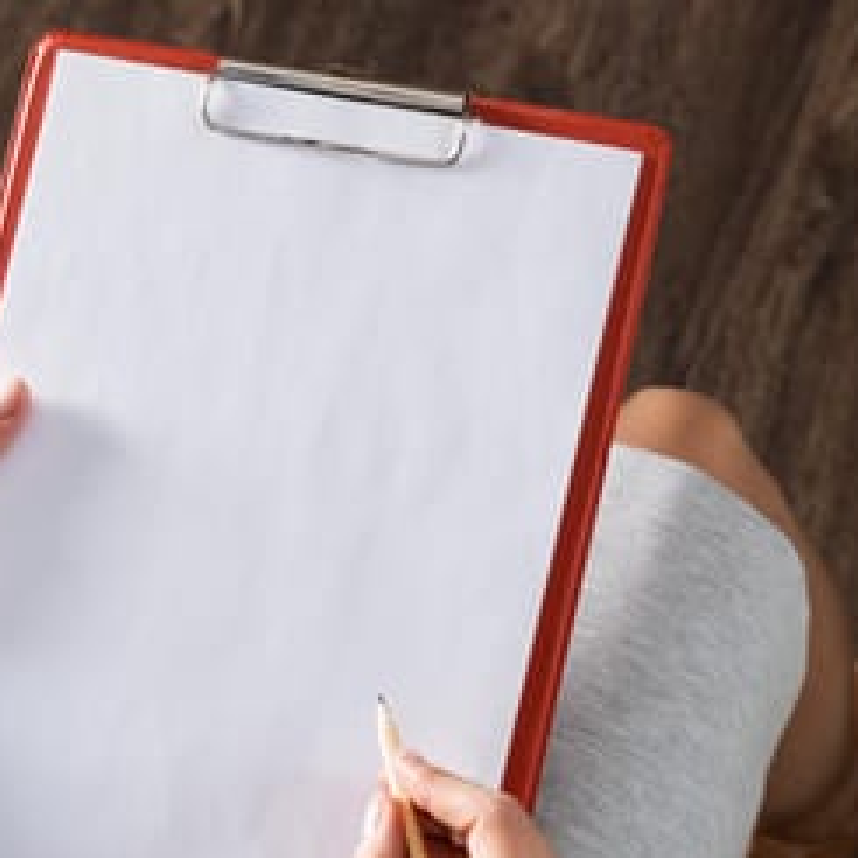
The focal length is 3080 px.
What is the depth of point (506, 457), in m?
1.079
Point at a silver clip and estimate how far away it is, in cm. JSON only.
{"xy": [341, 96], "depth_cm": 109.5}
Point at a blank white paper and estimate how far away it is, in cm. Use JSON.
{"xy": [246, 516], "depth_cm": 109.7}
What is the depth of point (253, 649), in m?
1.097
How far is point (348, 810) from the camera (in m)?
1.091
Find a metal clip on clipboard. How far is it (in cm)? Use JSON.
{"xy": [341, 120], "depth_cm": 109.5}
